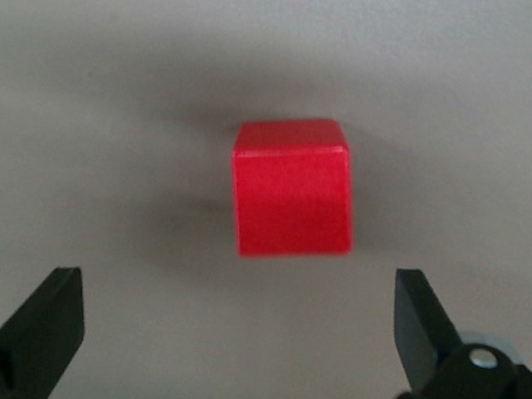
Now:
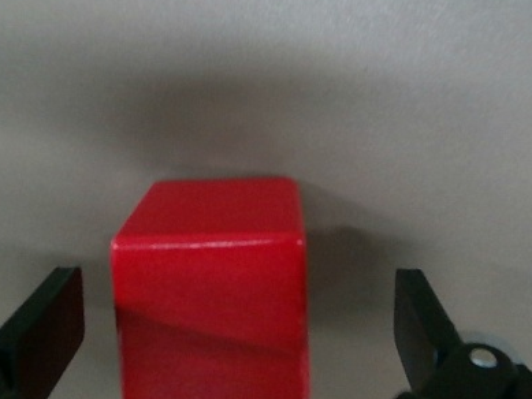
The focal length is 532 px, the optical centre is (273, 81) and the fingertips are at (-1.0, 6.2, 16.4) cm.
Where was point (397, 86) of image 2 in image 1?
[406, 57]
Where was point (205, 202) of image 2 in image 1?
[282, 133]
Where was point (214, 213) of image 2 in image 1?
[289, 138]
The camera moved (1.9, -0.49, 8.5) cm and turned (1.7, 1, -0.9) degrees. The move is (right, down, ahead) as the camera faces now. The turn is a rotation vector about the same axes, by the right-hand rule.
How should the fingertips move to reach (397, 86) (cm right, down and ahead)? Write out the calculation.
Same point in image 1: (406, 57)
Lens distortion: small, but the shift is too small to rely on once the turn is undone
Depth ≈ 17.6 cm
Right of the camera = (x - centre x) × depth / focal length = (397 - 273) × 17.6 / 532 = 4.1 cm
Down from the camera = (y - centre y) × depth / focal length = (86 - 81) × 17.6 / 532 = 0.2 cm
Offset = (right, down, depth) - fingertips = (4.1, 0.2, 17.6) - (-1.0, 6.2, 16.4) = (5.1, -6.0, 1.2) cm
If I closed now, would that point be between the fingertips? no
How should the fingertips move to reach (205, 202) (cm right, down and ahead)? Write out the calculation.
Same point in image 1: (282, 133)
Lens distortion: small
With the camera's turn undone = (282, 133) rotated by (-1.7, -1, 0.9) degrees = (272, 149)
Parallax in x = 272 - 205 = 67 px
Pixels from centre = 272 - 273 = -1 px
Depth = (focal length × move right - pixels from centre × move ahead) / parallax = (532 × 1.9 - (-1) × 8.5) / 67 = (1010.8 - (-8.5)) / 67 = 1019.3 / 67 = 15.2 cm
Right of the camera = (x - centre x) × depth / focal length = (205 - 273) × 15.2 / 532 = -1.9 cm
Down from the camera = (y - centre y) × depth / focal length = (202 - 81) × 15.2 / 532 = 3.5 cm
Offset = (right, down, depth) - fingertips = (-1.9, 3.5, 15.2) - (-1.0, 6.2, 16.4) = (-0.9, -2.7, -1.2) cm
If I closed now, would that point be between the fingertips? no
